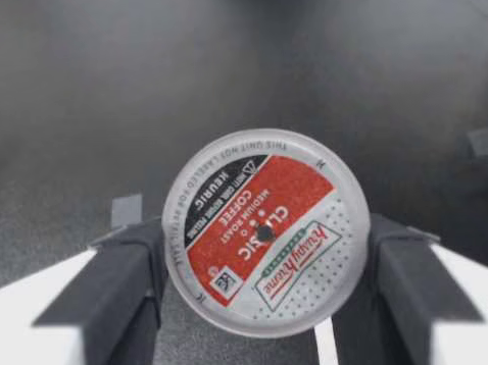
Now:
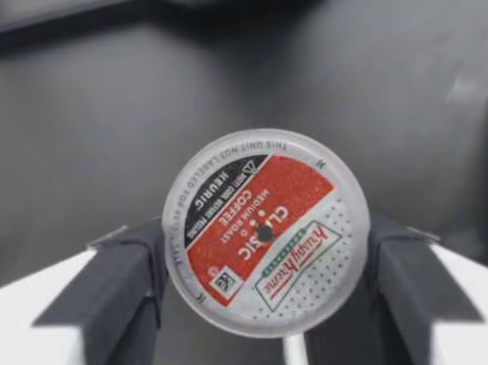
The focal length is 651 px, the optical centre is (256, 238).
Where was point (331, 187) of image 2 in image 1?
moved
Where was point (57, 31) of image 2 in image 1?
out of view
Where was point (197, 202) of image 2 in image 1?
moved
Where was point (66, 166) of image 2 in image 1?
[68, 67]
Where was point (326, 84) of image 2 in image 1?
out of view
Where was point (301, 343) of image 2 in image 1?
hidden
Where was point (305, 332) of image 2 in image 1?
hidden
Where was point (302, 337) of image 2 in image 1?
hidden
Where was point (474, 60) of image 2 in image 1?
out of view
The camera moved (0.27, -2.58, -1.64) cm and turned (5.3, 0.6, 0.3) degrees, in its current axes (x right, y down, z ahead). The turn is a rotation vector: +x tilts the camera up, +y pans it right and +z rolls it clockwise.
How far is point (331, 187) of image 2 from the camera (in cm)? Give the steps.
In image 1: it moved, so can't triangulate
Depth by eye ≈ 11.9 cm
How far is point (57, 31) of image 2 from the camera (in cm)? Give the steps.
In image 1: out of view, so can't triangulate
Depth by eye ≈ 62.6 cm
